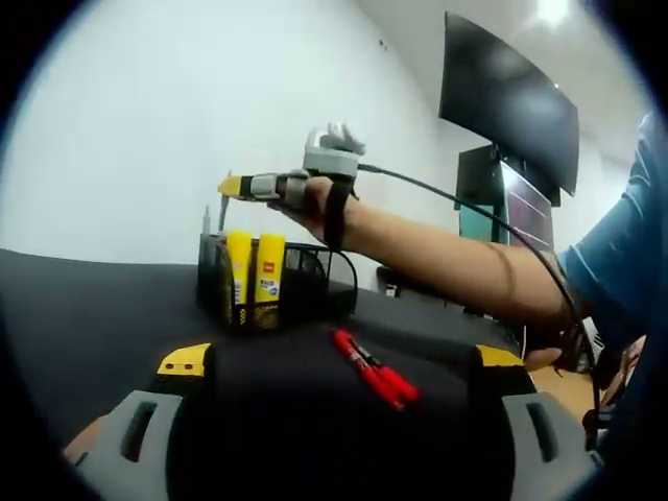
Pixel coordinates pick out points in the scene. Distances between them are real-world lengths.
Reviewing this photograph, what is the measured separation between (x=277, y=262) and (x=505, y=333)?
0.39 meters

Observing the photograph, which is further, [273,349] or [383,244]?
[383,244]

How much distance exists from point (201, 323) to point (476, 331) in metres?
0.41

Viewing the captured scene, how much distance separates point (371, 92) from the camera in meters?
0.92

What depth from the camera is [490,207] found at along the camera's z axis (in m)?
0.79

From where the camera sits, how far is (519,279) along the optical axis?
0.18 m

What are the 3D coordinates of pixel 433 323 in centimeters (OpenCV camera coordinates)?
(16.4, 12.5, 34.5)

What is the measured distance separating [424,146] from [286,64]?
3.812 ft

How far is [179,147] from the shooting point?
392mm

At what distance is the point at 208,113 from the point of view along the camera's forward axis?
0.42m

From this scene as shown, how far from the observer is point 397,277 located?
1.21 metres

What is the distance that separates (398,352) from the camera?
0.754 ft

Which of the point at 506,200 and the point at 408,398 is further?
the point at 506,200

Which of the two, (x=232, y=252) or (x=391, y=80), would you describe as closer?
(x=232, y=252)

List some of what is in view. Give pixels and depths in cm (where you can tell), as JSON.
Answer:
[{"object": "black mesh holder", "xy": [303, 280]}, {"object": "dark screen", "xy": [508, 99]}, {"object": "low cabinet", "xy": [476, 176], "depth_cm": 90.3}]

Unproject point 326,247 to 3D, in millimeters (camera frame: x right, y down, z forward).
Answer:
(-23, -6, 393)

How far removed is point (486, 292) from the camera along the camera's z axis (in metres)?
0.20

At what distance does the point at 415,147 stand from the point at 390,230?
4.379 ft
